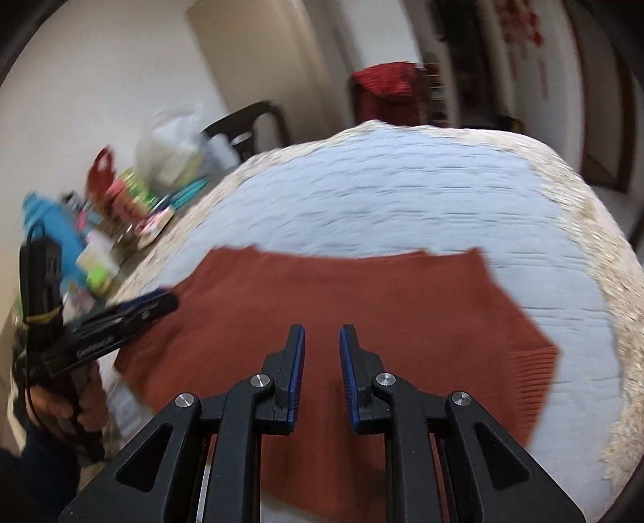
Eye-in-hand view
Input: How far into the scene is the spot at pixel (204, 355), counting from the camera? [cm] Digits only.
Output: 18.1
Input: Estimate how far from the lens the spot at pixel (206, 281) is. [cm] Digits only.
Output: 26.3
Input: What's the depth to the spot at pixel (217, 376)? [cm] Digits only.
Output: 16.3
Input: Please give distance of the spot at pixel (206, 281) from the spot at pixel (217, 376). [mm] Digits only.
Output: 132
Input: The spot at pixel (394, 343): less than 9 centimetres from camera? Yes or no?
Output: no
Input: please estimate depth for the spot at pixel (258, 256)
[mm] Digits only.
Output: 271
